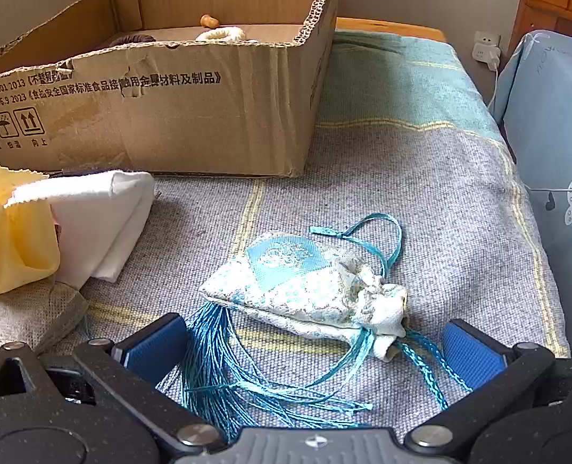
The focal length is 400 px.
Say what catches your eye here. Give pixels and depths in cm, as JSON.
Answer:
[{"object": "white cloth", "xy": [106, 226], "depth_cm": 17.4}, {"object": "pale blue pouch", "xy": [313, 289], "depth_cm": 13.6}]

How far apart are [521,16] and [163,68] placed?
3.558 feet

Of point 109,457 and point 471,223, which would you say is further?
point 471,223

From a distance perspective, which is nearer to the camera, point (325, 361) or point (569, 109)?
point (325, 361)

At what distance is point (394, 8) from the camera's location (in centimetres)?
103.3

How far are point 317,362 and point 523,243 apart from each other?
4.69 inches

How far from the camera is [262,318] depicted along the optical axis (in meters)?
0.143

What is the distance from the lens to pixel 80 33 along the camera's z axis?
12.71 inches

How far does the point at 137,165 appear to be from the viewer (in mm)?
210

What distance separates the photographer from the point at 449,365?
5.01 inches

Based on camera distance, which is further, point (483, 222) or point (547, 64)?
point (547, 64)

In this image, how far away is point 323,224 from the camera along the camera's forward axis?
0.191m

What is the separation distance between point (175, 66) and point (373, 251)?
0.122 meters

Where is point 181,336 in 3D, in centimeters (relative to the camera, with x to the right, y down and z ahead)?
(-3.7, 3.6, 13.2)

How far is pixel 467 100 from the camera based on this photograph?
10.52 inches

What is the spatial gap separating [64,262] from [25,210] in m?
0.032

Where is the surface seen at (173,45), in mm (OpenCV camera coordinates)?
(-50, -81, 155)

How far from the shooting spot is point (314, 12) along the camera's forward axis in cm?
19.1
